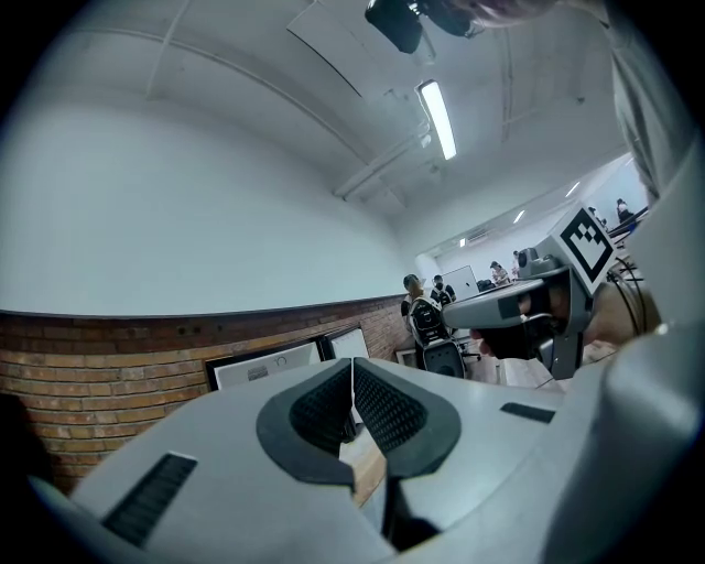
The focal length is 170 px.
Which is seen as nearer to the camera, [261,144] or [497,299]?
[497,299]

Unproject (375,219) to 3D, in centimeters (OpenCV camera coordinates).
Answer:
(38.8, -104.6, 270.9)

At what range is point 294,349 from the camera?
56.5 cm

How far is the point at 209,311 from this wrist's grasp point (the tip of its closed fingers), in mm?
801

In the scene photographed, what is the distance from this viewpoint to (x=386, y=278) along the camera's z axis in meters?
2.23

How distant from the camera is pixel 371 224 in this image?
2.51 meters

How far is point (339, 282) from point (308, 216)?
0.65 meters

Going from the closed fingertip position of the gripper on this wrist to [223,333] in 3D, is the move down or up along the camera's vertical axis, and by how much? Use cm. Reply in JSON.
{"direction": "down", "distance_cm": 21.3}

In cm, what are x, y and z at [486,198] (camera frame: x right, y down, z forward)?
(245.2, -151.1, 236.9)

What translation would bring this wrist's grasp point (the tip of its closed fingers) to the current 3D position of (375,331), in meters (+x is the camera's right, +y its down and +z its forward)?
(0.247, 0.505, 1.695)

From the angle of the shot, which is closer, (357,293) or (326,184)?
(357,293)

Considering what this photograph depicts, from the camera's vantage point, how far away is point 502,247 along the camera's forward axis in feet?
11.89

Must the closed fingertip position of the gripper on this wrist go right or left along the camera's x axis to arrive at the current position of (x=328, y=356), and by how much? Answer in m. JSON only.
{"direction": "left", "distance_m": 0.100}

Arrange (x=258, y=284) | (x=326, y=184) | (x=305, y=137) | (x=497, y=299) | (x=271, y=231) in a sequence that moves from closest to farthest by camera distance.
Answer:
1. (x=497, y=299)
2. (x=258, y=284)
3. (x=271, y=231)
4. (x=305, y=137)
5. (x=326, y=184)

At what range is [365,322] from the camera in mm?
1708

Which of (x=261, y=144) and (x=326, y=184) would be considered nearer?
(x=261, y=144)

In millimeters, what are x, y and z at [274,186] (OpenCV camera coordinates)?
(-624, -764, 1166)

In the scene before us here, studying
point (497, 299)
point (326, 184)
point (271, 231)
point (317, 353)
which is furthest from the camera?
point (326, 184)

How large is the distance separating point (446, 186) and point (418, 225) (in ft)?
3.17

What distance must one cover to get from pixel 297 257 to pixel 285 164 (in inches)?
40.48

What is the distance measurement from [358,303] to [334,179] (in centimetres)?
170.2

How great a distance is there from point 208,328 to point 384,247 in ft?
8.05

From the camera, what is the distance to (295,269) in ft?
3.56

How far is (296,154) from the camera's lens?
1562mm

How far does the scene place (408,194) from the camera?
3091 millimetres

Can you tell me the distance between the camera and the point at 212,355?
0.62 m

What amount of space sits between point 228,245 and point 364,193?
233.7 cm
